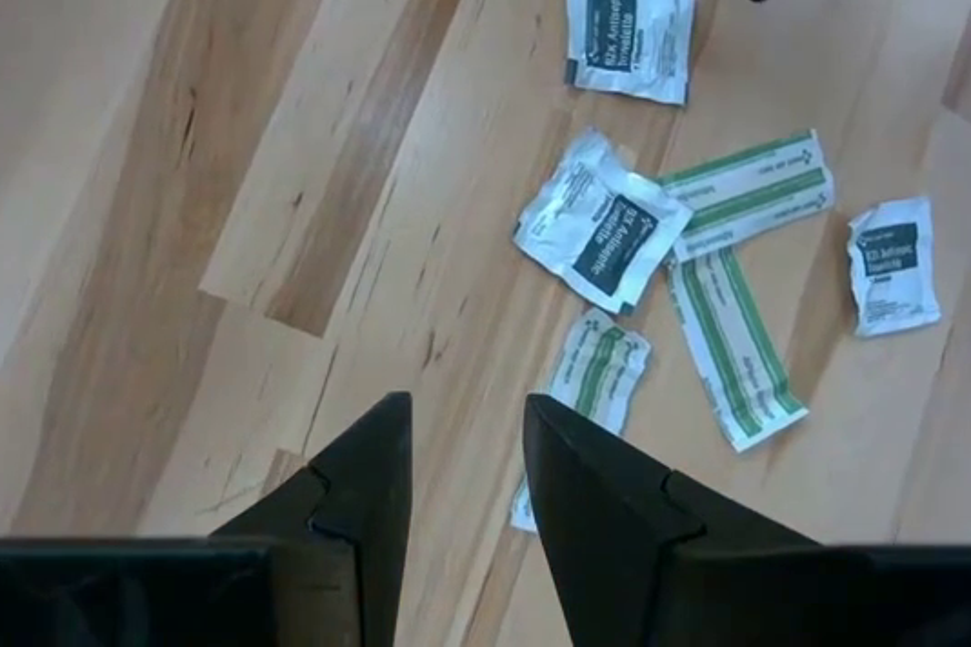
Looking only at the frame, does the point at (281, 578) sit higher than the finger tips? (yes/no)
no
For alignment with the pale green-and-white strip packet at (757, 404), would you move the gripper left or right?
right
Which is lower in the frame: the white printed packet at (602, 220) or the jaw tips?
the jaw tips
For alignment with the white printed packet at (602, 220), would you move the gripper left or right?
right
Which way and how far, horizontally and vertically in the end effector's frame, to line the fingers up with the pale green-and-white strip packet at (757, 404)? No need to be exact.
13cm right and 6cm down
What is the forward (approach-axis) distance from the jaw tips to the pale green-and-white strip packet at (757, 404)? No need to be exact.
approx. 12cm
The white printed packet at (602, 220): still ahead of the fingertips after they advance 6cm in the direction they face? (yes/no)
yes
